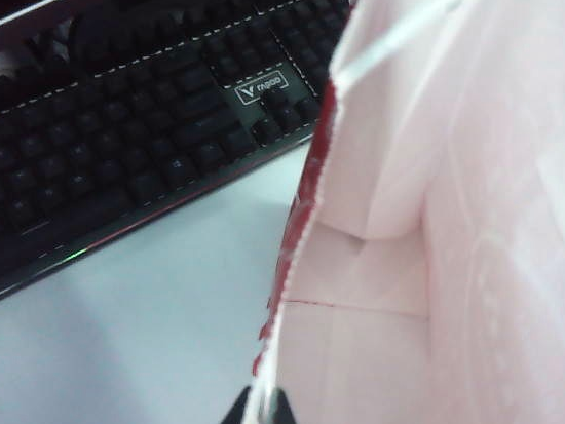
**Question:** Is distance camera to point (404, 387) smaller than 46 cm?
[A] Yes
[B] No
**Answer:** A

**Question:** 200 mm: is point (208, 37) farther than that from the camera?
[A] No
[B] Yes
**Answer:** B

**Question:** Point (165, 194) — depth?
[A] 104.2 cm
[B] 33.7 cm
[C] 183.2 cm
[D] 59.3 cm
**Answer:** B

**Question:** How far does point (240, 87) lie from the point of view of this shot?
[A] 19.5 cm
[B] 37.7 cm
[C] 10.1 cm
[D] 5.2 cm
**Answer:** B

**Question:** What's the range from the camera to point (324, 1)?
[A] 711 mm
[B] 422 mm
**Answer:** B

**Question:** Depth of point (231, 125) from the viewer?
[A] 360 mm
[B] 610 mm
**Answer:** A

